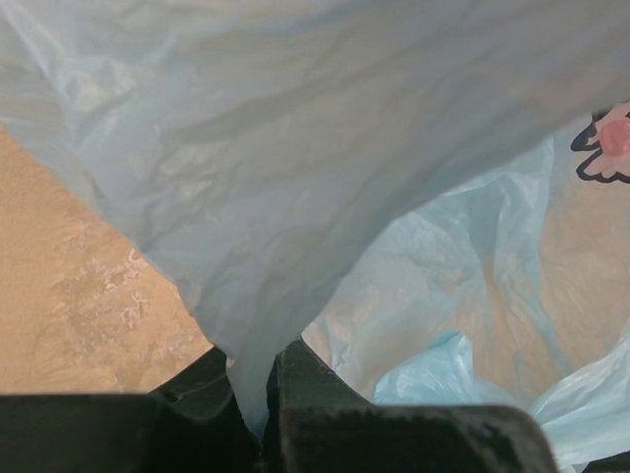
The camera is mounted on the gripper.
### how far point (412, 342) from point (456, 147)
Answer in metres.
~0.111 metres

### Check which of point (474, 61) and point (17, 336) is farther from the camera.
point (17, 336)

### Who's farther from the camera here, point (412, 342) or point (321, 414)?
point (412, 342)

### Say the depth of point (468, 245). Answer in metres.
~0.264 metres

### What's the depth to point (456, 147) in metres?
~0.241 metres

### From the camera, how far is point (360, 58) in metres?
~0.231 metres

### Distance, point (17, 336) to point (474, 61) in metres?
~0.321 metres

